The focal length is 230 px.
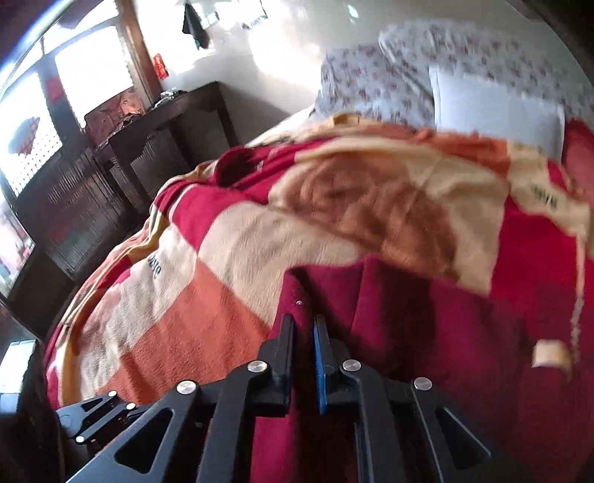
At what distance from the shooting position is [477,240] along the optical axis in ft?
0.547

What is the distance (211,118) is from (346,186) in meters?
1.705

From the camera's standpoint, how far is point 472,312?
0.094 meters

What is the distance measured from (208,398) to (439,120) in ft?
2.114

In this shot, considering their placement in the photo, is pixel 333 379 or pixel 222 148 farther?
pixel 222 148

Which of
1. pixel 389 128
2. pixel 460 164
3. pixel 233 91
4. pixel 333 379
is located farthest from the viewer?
pixel 233 91

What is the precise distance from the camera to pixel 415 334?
3.86 inches

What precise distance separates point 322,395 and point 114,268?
0.364 m

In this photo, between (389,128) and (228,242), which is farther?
(389,128)

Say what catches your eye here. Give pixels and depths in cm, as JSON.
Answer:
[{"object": "dark wooden cabinet", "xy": [123, 163], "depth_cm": 89.3}]

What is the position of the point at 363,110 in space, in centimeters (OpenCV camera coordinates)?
(19.8, -47.2, 57.1)

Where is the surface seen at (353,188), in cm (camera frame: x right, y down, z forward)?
(5.3, -7.3, 21.1)

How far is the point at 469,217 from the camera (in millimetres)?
173

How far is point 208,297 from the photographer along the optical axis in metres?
0.188

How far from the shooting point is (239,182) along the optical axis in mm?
312

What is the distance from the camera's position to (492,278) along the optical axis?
0.153 metres

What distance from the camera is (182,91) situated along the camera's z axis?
1.301m

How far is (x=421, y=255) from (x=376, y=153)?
0.117 meters
